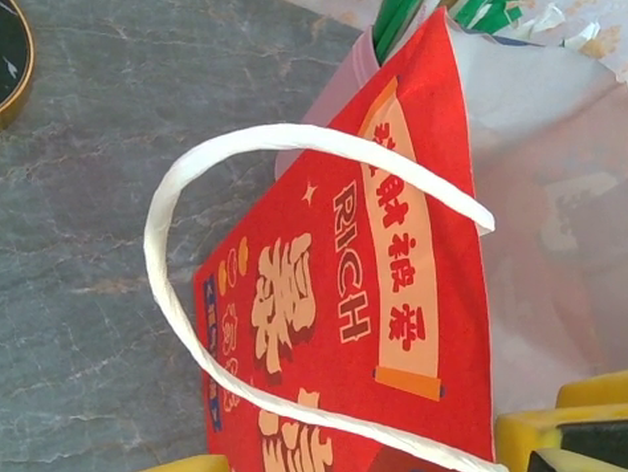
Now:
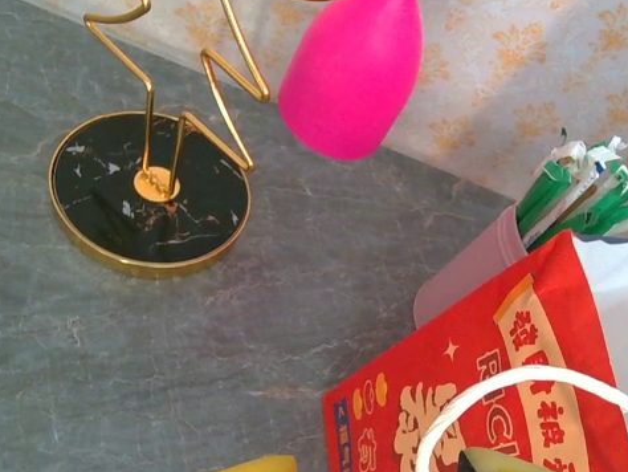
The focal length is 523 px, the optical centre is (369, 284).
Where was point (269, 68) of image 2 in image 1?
out of view
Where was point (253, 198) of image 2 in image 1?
[40, 42]
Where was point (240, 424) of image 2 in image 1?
[65, 330]
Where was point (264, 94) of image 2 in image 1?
out of view
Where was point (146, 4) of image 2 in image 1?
out of view
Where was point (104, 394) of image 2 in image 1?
out of view
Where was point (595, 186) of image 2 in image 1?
out of view
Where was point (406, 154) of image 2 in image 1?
out of view
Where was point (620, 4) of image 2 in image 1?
out of view
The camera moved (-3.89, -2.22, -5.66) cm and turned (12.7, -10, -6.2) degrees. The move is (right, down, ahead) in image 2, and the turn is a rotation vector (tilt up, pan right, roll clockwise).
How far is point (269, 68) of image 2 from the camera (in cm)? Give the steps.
Same point in image 1: out of view, so can't triangulate
Estimated depth ≈ 54.8 cm
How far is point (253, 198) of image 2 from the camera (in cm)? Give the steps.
Same point in image 1: (40, 42)
Lens distortion: small
Without the rotation = (40, 42) rotated by (-12.7, 10, 6.2) degrees = (192, 161)
Parallax in x = 192 - 253 = -61 px
Pixels from centre = 192 - 369 = -177 px
Depth = (focal length · move right - pixels from centre · move ahead) / parallax = (523 · (-3.89) - (-177) · (-5.66)) / (-61) = (-2034.47 - 1001.82) / (-61) = -3036.29 / (-61) = 49.8 cm
